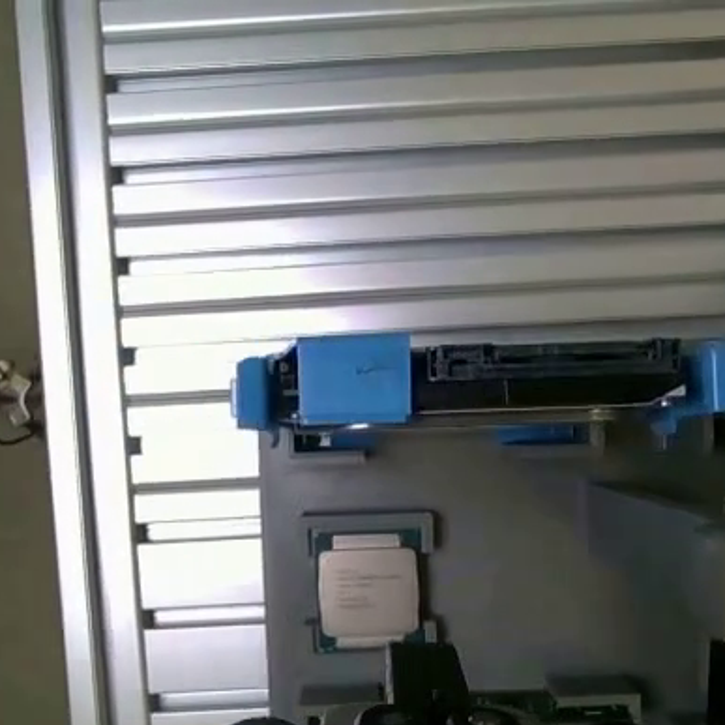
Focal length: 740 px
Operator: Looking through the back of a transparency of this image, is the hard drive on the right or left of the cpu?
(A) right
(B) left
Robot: B
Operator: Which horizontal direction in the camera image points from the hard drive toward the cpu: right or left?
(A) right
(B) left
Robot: B
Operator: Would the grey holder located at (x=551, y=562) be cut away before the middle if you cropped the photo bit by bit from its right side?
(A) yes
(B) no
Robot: A
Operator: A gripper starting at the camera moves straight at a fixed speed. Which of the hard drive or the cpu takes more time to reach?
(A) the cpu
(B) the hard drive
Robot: A
